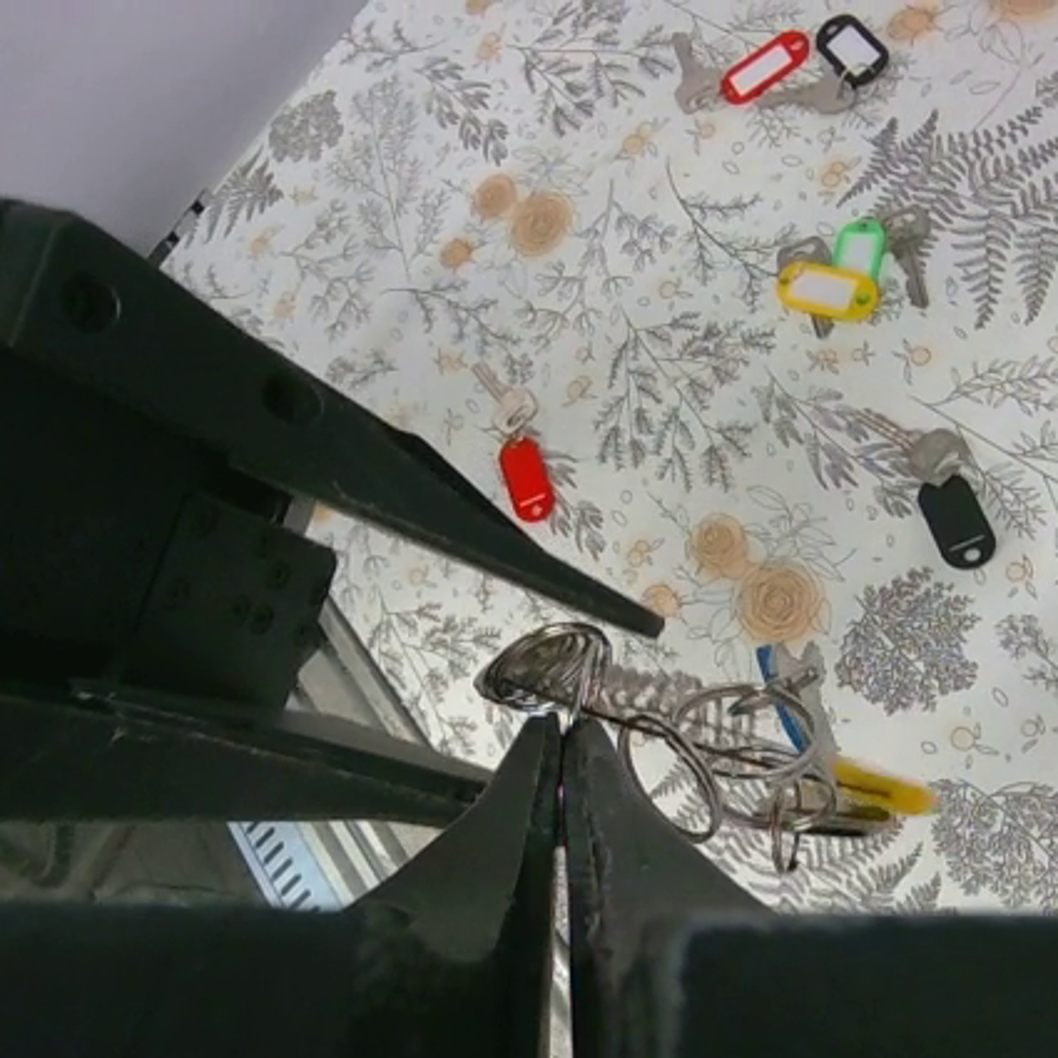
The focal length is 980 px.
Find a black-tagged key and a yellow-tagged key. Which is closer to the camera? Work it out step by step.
Black-tagged key: at (952, 511), depth ≈ 40.8 cm
Yellow-tagged key: at (830, 292), depth ≈ 45.2 cm
Comparison: 40.8 < 45.2
Closer to the camera: black-tagged key
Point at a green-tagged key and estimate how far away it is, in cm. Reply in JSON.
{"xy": [857, 250], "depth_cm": 45.2}
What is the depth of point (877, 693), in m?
0.415
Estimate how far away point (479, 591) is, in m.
0.516
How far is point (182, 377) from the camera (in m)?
0.146
